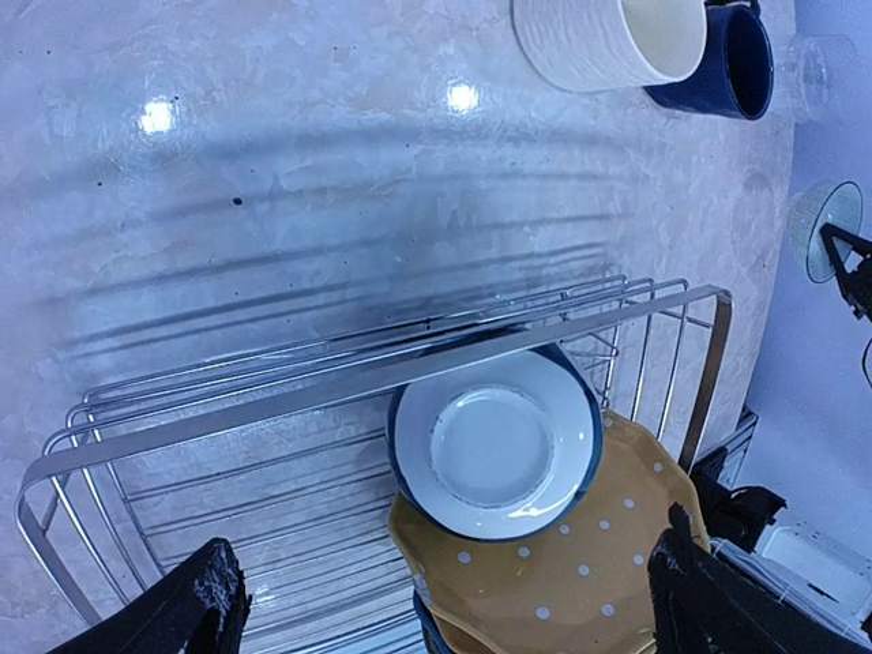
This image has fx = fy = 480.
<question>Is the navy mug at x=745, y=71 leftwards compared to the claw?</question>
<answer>No.</answer>
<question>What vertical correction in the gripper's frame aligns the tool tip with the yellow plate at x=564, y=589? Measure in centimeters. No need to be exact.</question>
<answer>14 centimetres down.</answer>
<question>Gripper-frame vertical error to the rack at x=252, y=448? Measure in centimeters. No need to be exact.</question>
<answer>10 centimetres down.</answer>
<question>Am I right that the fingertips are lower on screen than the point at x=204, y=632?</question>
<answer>No.</answer>
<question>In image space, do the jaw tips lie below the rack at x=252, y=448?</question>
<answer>Yes.</answer>
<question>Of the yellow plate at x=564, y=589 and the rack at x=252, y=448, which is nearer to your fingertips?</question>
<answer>The yellow plate.</answer>
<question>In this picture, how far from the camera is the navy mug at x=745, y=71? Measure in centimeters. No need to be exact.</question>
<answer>Approximately 29 centimetres.</answer>
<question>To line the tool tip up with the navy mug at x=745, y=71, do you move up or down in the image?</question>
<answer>Up.</answer>
